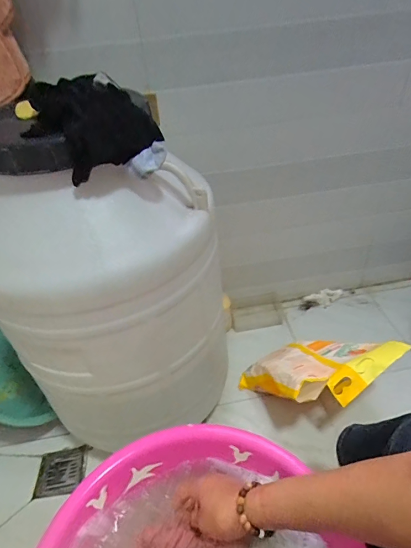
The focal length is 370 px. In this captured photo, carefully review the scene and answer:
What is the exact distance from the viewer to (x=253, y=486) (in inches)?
16.19

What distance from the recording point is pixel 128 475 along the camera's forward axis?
1.591 feet

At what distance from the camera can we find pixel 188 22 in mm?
687

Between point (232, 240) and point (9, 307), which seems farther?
point (232, 240)

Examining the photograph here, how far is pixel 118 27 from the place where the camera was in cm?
78.0

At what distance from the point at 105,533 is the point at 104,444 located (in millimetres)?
351

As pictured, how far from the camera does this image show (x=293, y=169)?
0.981 m

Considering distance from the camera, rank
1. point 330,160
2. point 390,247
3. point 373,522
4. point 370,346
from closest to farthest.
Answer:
point 373,522
point 370,346
point 330,160
point 390,247

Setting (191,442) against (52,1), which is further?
(52,1)

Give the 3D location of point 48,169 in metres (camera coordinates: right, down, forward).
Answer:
(-0.208, -0.138, 0.486)

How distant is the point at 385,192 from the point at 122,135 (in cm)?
81.5

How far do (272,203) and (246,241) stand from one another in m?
0.137

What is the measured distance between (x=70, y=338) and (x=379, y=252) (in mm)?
988

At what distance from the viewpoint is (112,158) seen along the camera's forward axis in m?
0.478

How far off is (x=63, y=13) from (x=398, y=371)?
112.1 centimetres

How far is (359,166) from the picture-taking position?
3.103 feet

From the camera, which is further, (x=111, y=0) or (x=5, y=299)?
(x=111, y=0)

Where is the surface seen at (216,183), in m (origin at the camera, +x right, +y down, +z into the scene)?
(0.027, -0.227, 0.914)

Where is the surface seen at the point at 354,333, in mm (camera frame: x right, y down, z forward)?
(459, 184, 1125)

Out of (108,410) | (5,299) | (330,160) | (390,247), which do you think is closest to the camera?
(5,299)

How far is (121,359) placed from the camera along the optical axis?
60.8 cm

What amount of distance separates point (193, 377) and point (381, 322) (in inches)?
26.29

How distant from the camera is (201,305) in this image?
0.652 metres
